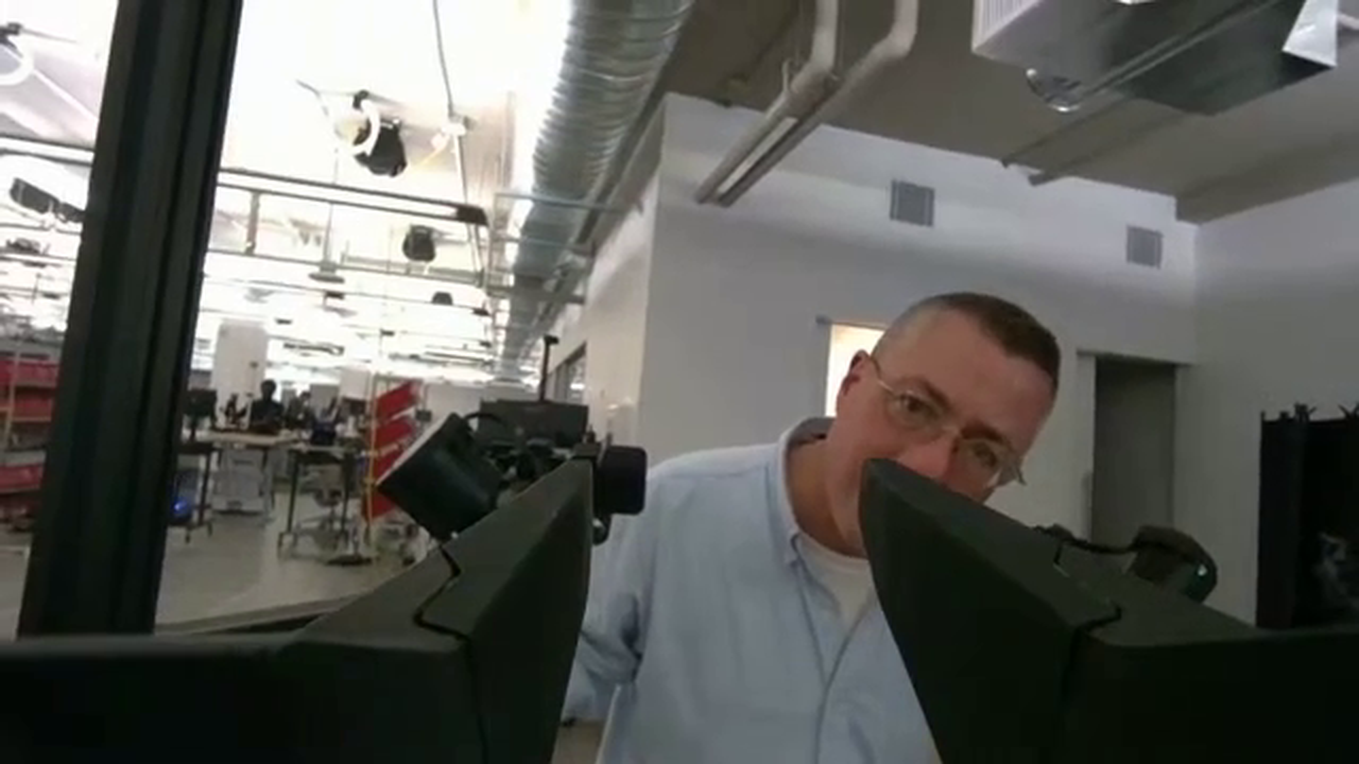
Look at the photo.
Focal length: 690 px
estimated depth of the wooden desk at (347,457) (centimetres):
459.9
